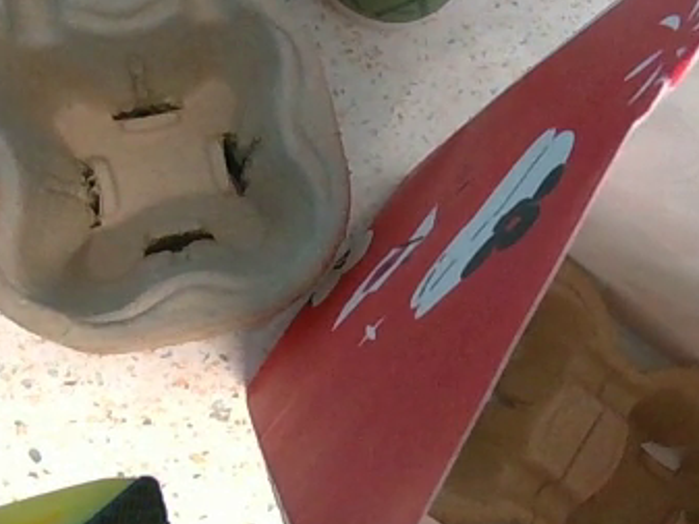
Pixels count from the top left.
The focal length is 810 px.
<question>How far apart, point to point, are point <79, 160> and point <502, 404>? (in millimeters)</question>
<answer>About 171 millimeters, straight-line.</answer>
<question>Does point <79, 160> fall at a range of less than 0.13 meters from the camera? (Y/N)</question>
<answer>N.</answer>
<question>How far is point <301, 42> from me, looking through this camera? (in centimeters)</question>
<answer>It's 24.3 centimeters away.</answer>
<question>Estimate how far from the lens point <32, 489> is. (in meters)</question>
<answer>Estimated at 0.301 meters.</answer>
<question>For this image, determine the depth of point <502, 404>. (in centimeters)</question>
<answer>Close to 30.3 centimeters.</answer>
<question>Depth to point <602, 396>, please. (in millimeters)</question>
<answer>Approximately 295 millimeters.</answer>
